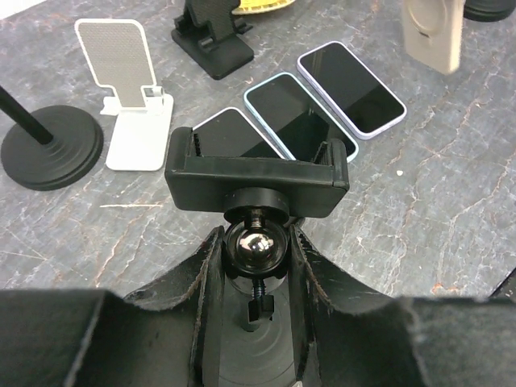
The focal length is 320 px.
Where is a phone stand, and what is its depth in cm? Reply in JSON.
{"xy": [208, 36], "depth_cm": 39.0}
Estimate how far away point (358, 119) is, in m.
0.385
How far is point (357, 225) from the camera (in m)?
0.341
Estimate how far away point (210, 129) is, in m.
0.377
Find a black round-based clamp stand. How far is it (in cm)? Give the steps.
Position in the image: (52, 147)
Edge pixels: (6, 135), (96, 160)
Apparent span = √((96 − 6)² + (160 − 135)²) = 93 px
Physical span ≈ 10.9 cm
Distance = focal length × physical span / apparent span = 320 × 10.9 / 93 = 37.5 cm
